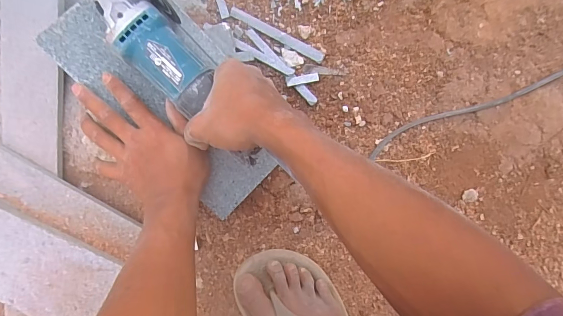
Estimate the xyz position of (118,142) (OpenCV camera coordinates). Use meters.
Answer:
(-0.190, -0.018, 0.419)

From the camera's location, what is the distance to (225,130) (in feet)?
1.116

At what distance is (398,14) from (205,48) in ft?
0.929

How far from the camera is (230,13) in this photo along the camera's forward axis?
1.712 feet

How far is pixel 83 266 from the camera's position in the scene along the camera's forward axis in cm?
49.5

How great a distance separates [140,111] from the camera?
40.9cm

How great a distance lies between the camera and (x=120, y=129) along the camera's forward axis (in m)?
0.410

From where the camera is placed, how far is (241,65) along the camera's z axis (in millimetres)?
369

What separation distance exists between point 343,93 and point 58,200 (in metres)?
0.421

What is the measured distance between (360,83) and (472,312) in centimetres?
35.8

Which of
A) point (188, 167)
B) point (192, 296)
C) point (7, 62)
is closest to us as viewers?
point (192, 296)

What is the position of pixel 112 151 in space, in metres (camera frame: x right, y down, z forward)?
(-0.195, -0.008, 0.416)

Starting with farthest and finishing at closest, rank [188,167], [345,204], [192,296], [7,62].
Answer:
[7,62] > [188,167] > [192,296] > [345,204]

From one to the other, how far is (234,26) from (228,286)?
36.9cm

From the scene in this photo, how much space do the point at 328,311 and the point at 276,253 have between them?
9.9 centimetres

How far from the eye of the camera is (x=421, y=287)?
0.238 meters

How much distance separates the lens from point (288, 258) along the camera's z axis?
0.478 m

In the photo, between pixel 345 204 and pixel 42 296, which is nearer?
pixel 345 204

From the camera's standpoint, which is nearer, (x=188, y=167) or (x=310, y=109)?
(x=188, y=167)

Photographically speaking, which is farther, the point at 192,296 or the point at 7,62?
the point at 7,62

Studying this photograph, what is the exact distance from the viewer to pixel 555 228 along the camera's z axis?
0.501 meters

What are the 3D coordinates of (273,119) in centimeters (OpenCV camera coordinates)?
(-0.7, -3.4, 32.0)
